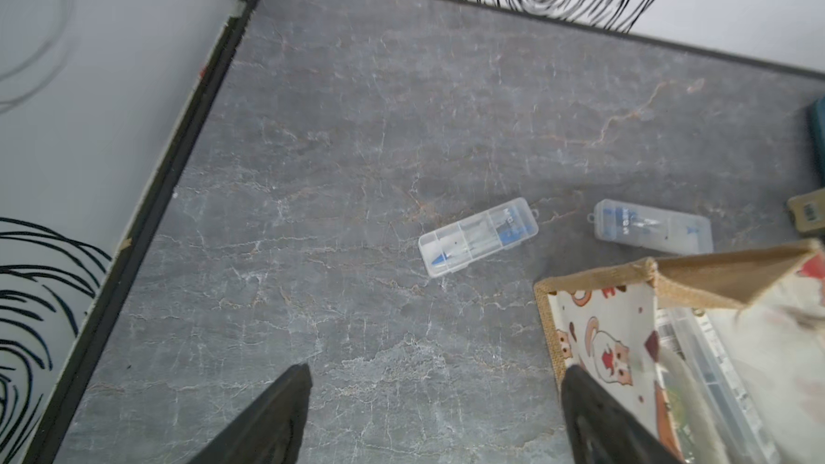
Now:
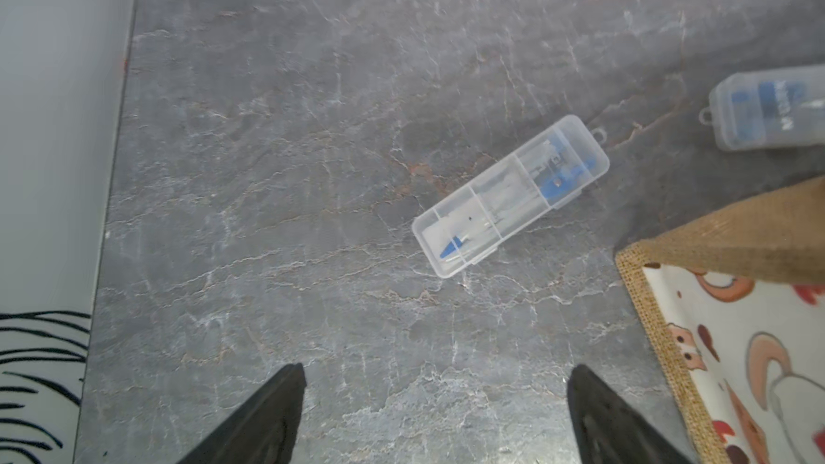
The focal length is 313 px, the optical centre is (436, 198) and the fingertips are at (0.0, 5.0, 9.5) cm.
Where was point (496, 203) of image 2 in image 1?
[472, 237]
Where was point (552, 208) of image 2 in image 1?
[503, 248]
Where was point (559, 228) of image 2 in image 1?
[505, 262]
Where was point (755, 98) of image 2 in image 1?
[614, 214]
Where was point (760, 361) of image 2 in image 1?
[589, 331]
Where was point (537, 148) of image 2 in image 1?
[500, 212]
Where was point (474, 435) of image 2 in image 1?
[432, 385]
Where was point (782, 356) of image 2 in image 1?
[596, 325]
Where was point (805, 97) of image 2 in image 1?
[635, 220]
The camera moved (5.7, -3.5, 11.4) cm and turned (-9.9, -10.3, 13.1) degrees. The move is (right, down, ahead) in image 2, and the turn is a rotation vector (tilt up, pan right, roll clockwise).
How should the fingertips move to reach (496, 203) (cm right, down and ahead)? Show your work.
Same point in image 1: (472, 237)
Lens distortion: small
Corrected for the turn = (472, 237) rotated by (9.9, 10.3, -13.1) degrees = (532, 167)
Disparity in x = 532 - 496 = 36 px
Pixels from centre = 532 - 436 = 96 px
Depth = (focal length * move right - pixels from centre * move ahead) / disparity = (313 * 5.7 - 96 * 11.4) / 36 = (1784.1 - 1094.4) / 36 = 689.7 / 36 = 19.2 cm
Right of the camera = (x - centre x) * depth / focal length = (496 - 436) * 19.2 / 313 = 3.7 cm
Down from the camera = (y - centre y) * depth / focal length = (203 - 198) * 19.2 / 313 = 0.3 cm
From the fingertips = (right, down, depth) - fingertips = (3.7, 0.3, 19.2) - (0.0, 5.0, 9.5) = (3.7, -4.7, 9.7) cm
Between the fingers? no
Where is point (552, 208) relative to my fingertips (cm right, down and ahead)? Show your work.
Same point in image 1: (503, 248)
Lens distortion: small, but non-square pixels can throw off triangulation
Estimated depth ≈ 20.7 cm
Right of the camera = (x - centre x) * depth / focal length = (552 - 436) * 20.7 / 313 = 7.7 cm
Down from the camera = (y - centre y) * depth / focal length = (208 - 198) * 20.7 / 313 = 0.7 cm
From the fingertips = (right, down, depth) - fingertips = (7.7, 0.7, 20.7) - (0.0, 5.0, 9.5) = (7.7, -4.3, 11.2) cm
Between the fingers? no
